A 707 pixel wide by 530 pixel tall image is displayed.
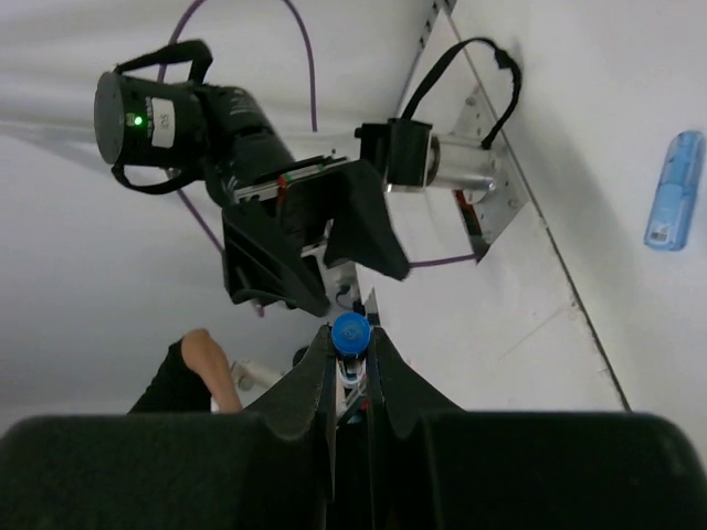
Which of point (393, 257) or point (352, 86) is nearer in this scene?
point (393, 257)

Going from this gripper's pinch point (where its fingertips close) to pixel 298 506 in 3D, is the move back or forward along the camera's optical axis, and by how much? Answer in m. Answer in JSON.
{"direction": "back", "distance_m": 0.089}

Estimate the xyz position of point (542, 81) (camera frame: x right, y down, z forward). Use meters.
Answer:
(0.191, -0.200, 0.455)

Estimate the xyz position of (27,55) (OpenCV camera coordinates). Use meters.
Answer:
(-0.553, -0.355, 0.712)

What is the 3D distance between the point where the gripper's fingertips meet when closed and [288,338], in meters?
1.587

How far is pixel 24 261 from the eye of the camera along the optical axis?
1152mm

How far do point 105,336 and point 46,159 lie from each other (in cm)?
80.3

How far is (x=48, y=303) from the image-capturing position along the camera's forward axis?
51.83 inches

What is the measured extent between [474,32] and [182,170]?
1.523ft

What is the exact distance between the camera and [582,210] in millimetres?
401

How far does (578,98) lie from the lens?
1.340 feet

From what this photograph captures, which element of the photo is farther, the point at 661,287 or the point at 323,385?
the point at 661,287

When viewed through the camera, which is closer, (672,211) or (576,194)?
(672,211)

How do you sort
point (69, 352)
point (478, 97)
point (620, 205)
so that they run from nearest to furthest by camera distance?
point (620, 205) < point (478, 97) < point (69, 352)

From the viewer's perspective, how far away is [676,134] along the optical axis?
316 mm

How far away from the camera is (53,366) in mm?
1610

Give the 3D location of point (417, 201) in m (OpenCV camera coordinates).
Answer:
(0.096, -0.120, 0.756)

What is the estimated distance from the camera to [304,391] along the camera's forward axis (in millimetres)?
88

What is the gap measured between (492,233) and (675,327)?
246 millimetres

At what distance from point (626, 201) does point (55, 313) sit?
156.9cm

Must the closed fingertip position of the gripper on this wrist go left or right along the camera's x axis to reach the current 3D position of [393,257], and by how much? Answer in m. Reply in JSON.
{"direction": "right", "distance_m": 0.021}

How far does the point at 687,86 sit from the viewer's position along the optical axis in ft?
1.015

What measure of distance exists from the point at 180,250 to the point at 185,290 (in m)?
0.210

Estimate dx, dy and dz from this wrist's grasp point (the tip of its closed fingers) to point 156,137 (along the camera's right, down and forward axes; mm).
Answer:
(-126, -105, 122)

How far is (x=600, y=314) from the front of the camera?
1.245 ft

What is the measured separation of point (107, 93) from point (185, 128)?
0.159 ft

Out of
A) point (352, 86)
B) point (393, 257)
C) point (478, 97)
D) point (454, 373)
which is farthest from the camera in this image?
point (352, 86)
